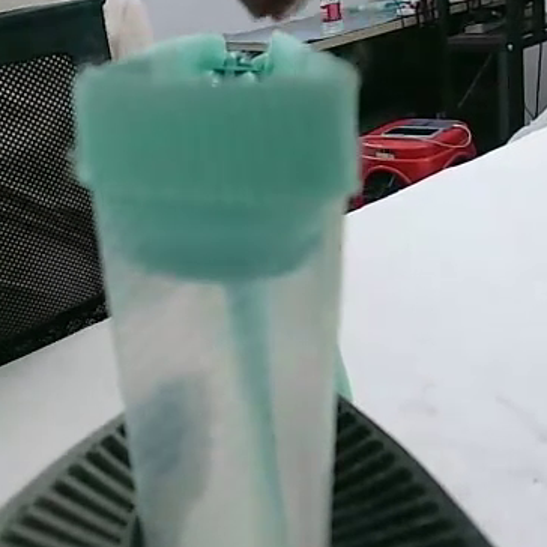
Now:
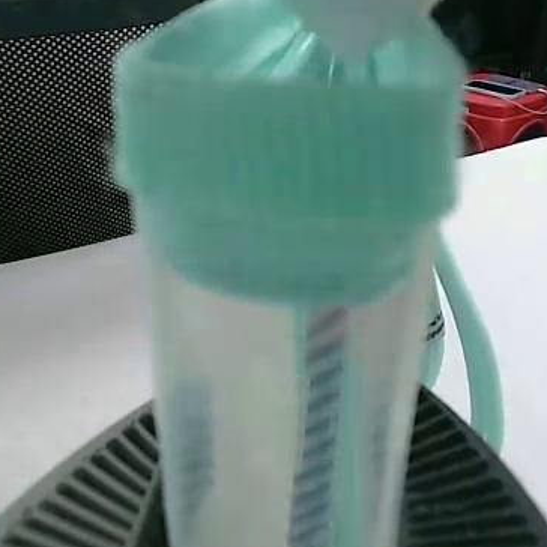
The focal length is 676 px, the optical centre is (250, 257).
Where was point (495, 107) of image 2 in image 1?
[418, 149]
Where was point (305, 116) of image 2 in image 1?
moved
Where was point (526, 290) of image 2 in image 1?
[450, 312]
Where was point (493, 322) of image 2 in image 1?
[423, 349]
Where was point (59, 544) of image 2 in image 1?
on the gripper
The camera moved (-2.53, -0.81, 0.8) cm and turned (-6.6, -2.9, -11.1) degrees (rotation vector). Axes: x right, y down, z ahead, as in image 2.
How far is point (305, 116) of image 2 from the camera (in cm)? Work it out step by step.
Same point in image 1: it moved, so can't triangulate
Depth ≈ 10.5 cm
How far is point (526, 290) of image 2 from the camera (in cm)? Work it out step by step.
Same point in image 1: (450, 312)
Lens distortion: small
Without the rotation = (450, 312) rotated by (6.6, 2.9, 11.1) degrees = (479, 276)
Shift in x = 479 - 526 = -47 px
Pixels from centre = 479 - 250 = 229 px
Depth = (focal length * move right - pixels from centre * move ahead) / shift = (676 * (-2.53) - 229 * 0.8) / (-47) = (-1710.28 - 183.2) / (-47) = -1893.48 / (-47) = 40.3 cm
